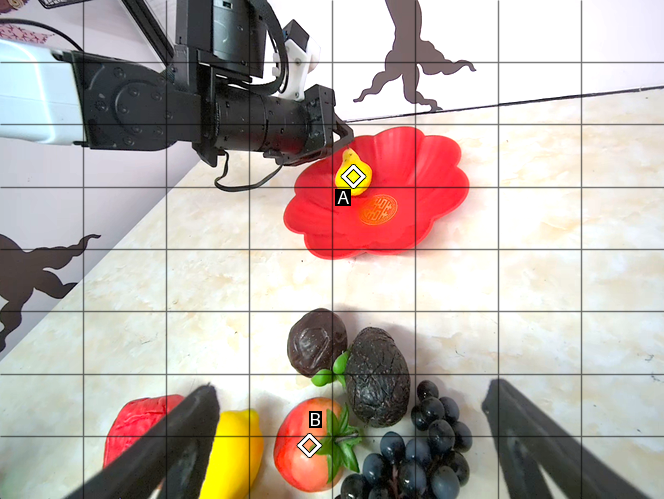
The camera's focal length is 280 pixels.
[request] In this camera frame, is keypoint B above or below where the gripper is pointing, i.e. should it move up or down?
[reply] down
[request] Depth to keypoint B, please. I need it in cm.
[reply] 21.1 cm
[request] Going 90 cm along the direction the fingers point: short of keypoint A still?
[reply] no
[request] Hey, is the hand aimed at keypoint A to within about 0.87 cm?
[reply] no
